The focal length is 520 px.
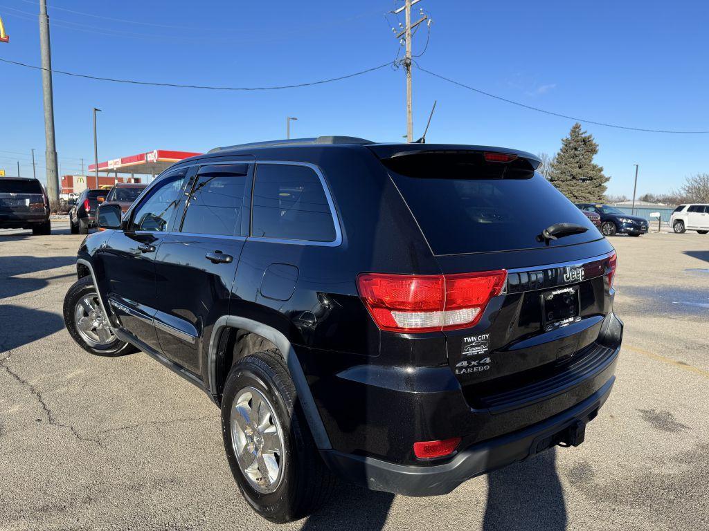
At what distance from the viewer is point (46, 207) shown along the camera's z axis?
16047 mm

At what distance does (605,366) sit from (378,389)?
4.48ft

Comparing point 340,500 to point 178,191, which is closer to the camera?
point 340,500

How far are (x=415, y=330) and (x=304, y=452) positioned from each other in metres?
0.76

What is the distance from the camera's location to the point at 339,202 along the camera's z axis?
2.30 m

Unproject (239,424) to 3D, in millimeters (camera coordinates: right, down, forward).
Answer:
(-573, 798, 2574)

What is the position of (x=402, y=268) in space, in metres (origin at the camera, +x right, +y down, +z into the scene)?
(0.19, 0.01, 1.99)

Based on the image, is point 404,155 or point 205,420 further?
point 205,420

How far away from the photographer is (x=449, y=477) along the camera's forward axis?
6.59 feet

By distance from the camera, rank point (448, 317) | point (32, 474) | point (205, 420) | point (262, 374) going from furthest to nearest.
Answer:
point (205, 420) > point (32, 474) > point (262, 374) > point (448, 317)

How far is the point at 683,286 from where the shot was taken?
9508mm

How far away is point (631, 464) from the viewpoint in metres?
2.99

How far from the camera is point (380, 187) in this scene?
222cm

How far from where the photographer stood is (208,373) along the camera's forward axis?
2891 mm

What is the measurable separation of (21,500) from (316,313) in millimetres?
1837

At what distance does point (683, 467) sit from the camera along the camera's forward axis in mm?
2957

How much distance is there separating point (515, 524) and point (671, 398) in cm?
230

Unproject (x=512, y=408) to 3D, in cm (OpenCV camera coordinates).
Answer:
(65, 59, 213)

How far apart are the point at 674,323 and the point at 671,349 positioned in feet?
4.63

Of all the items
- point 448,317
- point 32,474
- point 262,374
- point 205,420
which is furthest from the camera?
point 205,420

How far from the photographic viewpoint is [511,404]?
213cm

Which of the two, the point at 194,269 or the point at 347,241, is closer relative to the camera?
the point at 347,241

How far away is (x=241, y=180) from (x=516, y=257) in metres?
1.61
